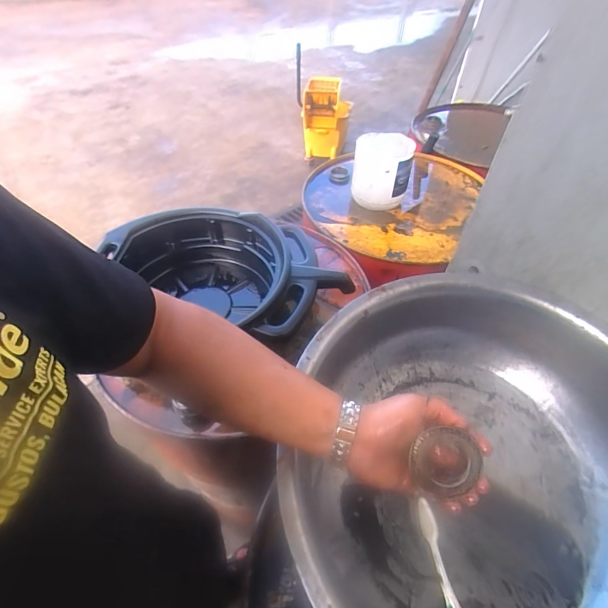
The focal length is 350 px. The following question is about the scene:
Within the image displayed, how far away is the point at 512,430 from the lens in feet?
1.796

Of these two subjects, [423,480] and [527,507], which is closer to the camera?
[423,480]

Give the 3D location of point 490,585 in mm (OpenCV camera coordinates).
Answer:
(231, 349, 431)

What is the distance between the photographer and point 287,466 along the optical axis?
393 mm

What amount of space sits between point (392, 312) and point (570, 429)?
1.036 ft

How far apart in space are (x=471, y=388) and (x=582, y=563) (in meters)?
0.246

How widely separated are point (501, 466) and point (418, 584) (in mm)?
205

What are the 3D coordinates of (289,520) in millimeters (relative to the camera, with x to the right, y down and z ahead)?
(-15, 228, 367)

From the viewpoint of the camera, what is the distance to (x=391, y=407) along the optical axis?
1.129 ft

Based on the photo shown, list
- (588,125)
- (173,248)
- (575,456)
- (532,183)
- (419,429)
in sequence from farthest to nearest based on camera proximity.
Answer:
(173,248)
(575,456)
(532,183)
(588,125)
(419,429)

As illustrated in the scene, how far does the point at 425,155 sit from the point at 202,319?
1.051 m

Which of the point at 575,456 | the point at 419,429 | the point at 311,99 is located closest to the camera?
the point at 419,429

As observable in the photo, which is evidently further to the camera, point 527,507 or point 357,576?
point 527,507

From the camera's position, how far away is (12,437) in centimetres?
16.8

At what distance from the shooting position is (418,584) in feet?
1.407

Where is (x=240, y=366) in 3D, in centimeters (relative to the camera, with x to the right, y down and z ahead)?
(-6.5, 6.4, 35.5)

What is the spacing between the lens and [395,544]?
469 mm

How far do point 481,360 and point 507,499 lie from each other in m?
0.208

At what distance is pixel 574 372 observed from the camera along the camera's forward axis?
519 mm

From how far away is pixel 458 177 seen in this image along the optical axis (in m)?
1.078

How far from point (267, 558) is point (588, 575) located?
1.338 feet

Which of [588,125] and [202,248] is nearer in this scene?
[588,125]

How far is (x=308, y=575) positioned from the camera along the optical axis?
1.118 ft
